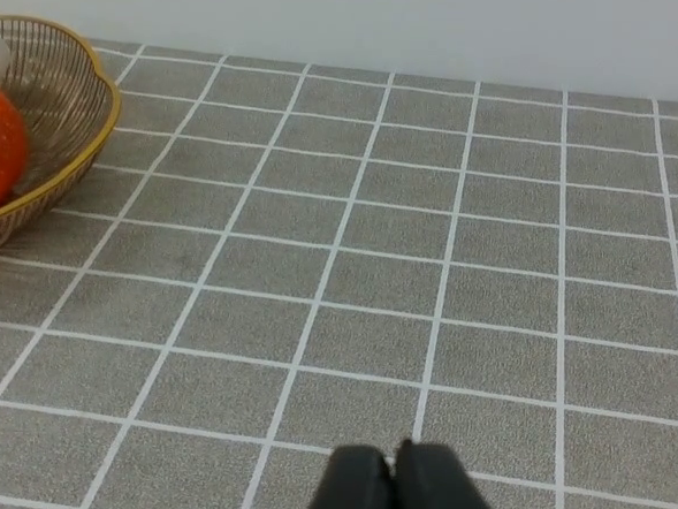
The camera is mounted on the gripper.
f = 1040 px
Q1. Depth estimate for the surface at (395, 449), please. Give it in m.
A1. 0.339 m.

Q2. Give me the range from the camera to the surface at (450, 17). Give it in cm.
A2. 56.9 cm.

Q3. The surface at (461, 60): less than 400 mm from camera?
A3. No.

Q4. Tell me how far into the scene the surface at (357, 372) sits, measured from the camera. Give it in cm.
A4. 37.0 cm.

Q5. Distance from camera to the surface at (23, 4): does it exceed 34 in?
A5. No.

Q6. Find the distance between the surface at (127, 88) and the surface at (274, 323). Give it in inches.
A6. 8.5 in.

